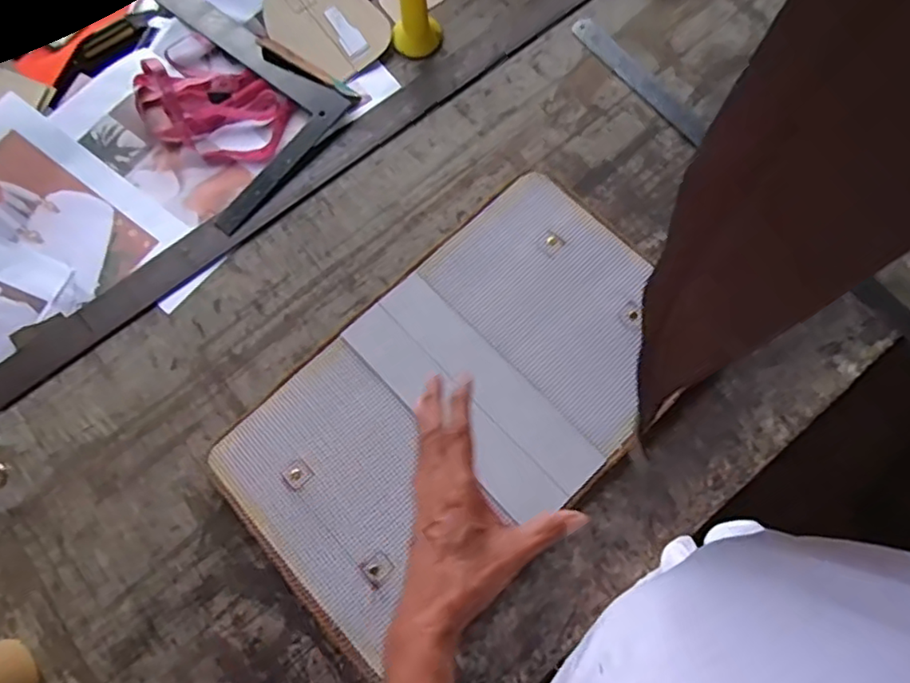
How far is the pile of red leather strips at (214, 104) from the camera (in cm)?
70.9
